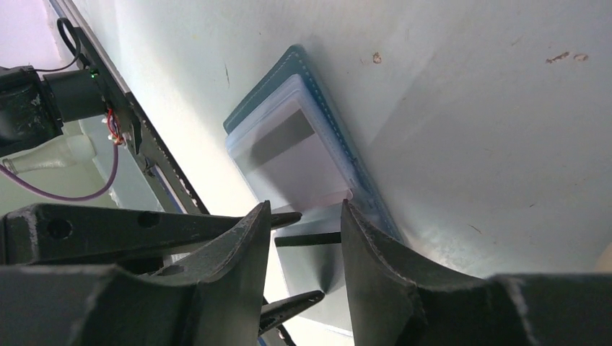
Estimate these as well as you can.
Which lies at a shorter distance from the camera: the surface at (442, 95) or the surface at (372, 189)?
surface at (442, 95)
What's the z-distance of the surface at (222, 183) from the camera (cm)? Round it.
27
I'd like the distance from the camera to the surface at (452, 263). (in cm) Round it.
13
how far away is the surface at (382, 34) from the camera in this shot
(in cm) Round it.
11
